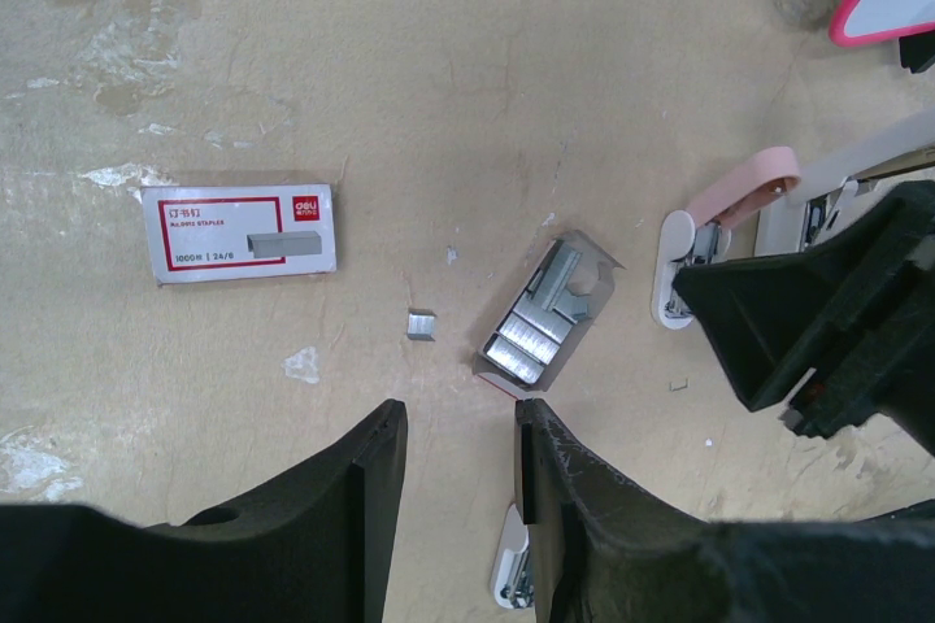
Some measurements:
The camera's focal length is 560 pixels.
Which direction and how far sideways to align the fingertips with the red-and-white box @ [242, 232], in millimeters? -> Left by 92 mm
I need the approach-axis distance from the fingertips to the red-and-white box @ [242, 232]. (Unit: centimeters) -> 9 cm
